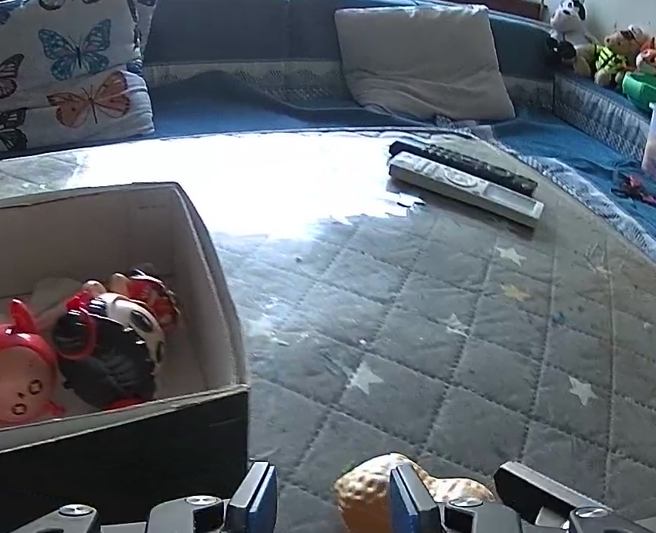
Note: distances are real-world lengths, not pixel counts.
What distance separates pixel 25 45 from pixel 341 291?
1.43 metres

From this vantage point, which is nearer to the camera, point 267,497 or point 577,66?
point 267,497

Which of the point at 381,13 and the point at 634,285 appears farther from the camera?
the point at 381,13

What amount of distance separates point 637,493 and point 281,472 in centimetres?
20.0

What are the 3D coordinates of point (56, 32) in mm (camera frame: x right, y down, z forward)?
(-749, -674, 1388)

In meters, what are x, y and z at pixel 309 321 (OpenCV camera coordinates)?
(-0.012, 0.036, 0.372)

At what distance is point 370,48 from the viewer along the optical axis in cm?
191.9

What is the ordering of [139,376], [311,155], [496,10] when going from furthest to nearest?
[496,10]
[311,155]
[139,376]

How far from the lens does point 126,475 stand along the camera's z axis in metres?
0.20

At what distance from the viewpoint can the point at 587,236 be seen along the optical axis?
21.49 inches

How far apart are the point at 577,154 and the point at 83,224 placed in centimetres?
180.0

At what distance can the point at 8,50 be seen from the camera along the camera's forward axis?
134.8 cm

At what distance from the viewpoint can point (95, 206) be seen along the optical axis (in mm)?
342

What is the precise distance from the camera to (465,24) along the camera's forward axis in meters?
1.94

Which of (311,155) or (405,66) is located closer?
(311,155)

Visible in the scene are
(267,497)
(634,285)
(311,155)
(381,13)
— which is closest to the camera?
(267,497)

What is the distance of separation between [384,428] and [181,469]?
0.404 feet

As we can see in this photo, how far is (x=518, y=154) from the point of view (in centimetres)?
170.0

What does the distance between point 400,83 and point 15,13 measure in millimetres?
1269

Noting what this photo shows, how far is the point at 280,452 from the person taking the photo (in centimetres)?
27.8

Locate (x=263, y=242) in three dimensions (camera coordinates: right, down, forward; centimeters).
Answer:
(-5.0, -1.9, 44.9)

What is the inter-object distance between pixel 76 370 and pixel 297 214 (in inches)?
10.90

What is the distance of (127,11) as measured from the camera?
4.834 feet
